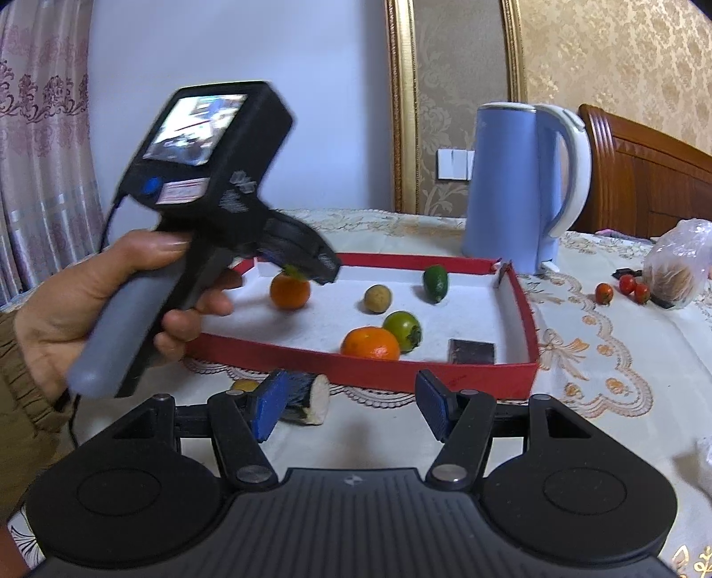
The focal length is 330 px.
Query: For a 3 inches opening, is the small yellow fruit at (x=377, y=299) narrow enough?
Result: yes
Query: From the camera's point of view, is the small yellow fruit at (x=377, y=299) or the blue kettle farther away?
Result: the blue kettle
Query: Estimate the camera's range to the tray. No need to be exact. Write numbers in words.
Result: ten inches
